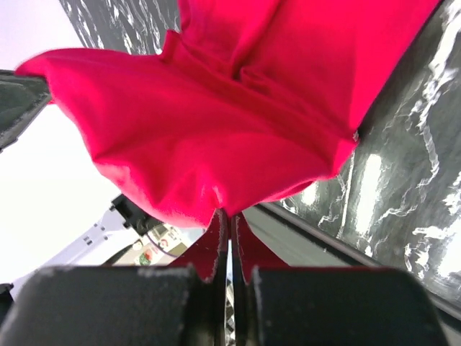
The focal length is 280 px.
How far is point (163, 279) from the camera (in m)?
0.033
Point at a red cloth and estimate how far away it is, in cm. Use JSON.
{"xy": [253, 100], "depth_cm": 22.3}
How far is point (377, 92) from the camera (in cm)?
18.5
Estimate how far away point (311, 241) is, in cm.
38.3
